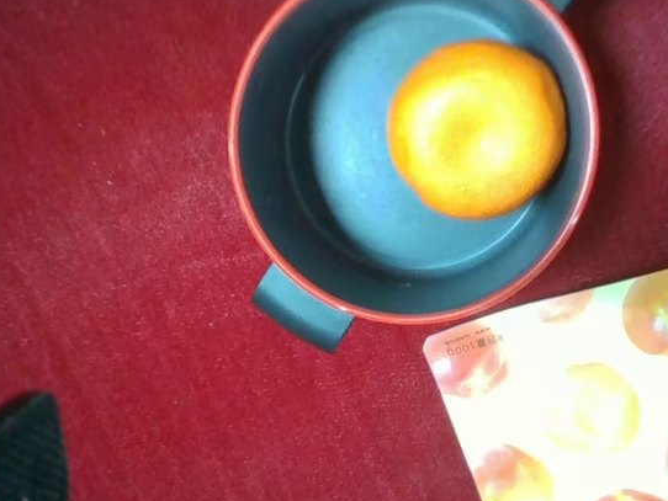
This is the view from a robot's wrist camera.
- whats closer to the camera the point at (199, 195) or the point at (530, 108)
Format: JSON
- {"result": "point at (530, 108)"}
- What's the distance from my viewpoint to the point at (277, 342) (inches)? Roughly is fine. Format: JSON
- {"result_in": 16}
- Tell me how far into the scene the point at (69, 150) sits, measured from the camera. Report lengths in inches. Roughly is fine. Format: JSON
- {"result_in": 16}
- For this photo, is the point at (275, 451) or the point at (305, 271) closer to the camera? Format: JSON
- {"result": "point at (305, 271)"}
- distance from camera to the point at (598, 441) (inches)? Roughly is fine. Format: JSON
- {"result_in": 14}
